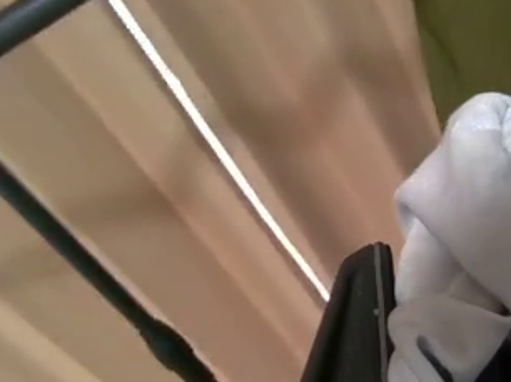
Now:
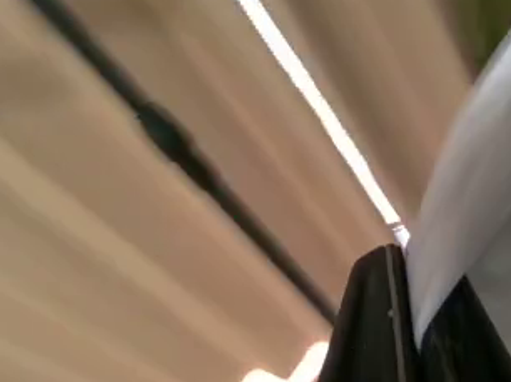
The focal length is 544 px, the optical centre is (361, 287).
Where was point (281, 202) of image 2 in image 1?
[272, 366]
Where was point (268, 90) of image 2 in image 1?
[263, 276]
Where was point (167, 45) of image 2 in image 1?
[175, 240]
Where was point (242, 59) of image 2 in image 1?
[241, 251]
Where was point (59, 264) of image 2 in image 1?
out of view
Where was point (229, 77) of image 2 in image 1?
[229, 264]
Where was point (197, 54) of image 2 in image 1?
[201, 246]
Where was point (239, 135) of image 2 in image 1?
[235, 311]
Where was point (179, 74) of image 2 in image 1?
[183, 262]
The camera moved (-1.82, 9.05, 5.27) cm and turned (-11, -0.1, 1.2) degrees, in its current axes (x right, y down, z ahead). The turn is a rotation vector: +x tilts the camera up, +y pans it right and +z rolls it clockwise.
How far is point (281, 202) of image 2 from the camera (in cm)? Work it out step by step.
Same point in image 1: (272, 366)
Lens distortion: small
With the camera's turn undone = (272, 366) rotated by (11, 0.1, -1.2) degrees = (274, 263)
Shift in y = 263 − 202 = 61 px
Pixels from centre = 263 − 287 = -24 px
Depth = (focal length × move down − pixels from centre × move ahead) ÷ shift = (544 × 9.05 − (-24) × 5.27) ÷ 61 = (4923.2 − (-126.48)) ÷ 61 = 5049.68 ÷ 61 = 82.8 cm
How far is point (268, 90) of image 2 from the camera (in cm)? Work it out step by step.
Same point in image 1: (263, 276)
Lens distortion: small
With the camera's turn undone = (263, 276) rotated by (11, 0.1, -1.2) degrees = (260, 172)
Shift in y = 172 − 90 = 82 px
Pixels from centre = 172 − 287 = -115 px
Depth = (focal length × move down − pixels from centre × move ahead) ÷ shift = (544 × 9.05 − (-115) × 5.27) ÷ 82 = (4923.2 − (-606.05)) ÷ 82 = 5529.25 ÷ 82 = 67.4 cm
